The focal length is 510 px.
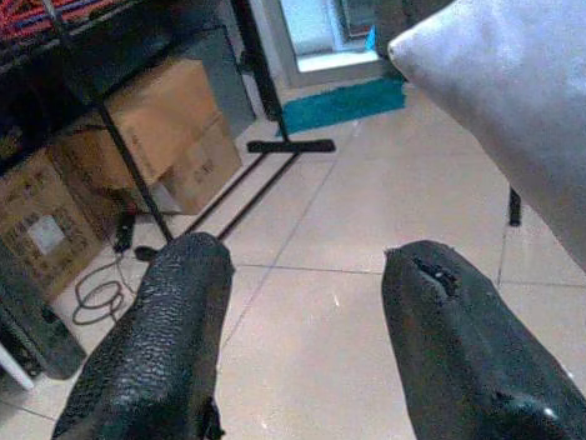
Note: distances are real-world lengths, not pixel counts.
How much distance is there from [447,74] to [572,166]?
0.080m

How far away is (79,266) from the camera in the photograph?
60.37 inches

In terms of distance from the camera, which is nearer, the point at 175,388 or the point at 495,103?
the point at 175,388

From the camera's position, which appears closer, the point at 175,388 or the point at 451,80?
the point at 175,388

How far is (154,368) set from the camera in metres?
0.061

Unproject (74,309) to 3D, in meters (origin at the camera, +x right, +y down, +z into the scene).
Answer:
(-0.613, 0.252, 1.402)

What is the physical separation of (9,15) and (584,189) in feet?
3.959

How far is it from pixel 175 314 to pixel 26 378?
132.5 centimetres

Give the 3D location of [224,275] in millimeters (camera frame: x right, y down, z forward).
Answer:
(-12, 10, 90)

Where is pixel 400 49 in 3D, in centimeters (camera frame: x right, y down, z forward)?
(6.2, -9.8, 29.8)

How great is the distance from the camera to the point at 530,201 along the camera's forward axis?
29.8 centimetres

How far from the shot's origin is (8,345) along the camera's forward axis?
1183mm

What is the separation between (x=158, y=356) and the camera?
0.062 m

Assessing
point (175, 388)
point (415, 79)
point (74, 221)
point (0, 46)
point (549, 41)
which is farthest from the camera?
point (74, 221)

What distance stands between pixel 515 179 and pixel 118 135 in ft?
3.615

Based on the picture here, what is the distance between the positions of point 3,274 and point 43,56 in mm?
490

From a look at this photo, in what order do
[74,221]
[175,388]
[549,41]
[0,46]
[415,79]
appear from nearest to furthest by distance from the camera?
[175,388] < [549,41] < [415,79] < [0,46] < [74,221]

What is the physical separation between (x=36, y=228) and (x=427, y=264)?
5.002 ft

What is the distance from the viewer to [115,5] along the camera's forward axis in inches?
51.15

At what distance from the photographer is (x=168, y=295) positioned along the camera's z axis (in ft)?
0.231

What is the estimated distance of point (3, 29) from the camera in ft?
3.563

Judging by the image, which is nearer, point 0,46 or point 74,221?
point 0,46

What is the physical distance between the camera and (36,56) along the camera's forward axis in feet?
3.610
